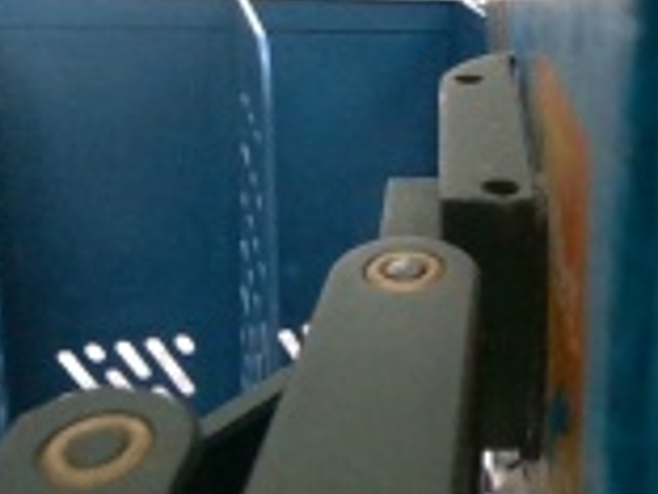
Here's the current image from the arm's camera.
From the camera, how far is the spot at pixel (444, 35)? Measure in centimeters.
Roughly 34.2 cm.
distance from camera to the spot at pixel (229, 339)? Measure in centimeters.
About 37.9 cm.
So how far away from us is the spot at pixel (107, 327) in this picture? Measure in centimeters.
36.9 cm, roughly.
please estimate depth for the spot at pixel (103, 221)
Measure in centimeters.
Roughly 35.1 cm.
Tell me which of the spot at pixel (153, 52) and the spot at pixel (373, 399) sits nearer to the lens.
The spot at pixel (373, 399) is nearer the lens.
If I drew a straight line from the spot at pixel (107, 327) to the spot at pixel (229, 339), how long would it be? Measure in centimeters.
About 4.5 cm, straight-line.
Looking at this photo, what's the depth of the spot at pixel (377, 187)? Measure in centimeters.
It's roughly 36.3 cm from the lens.
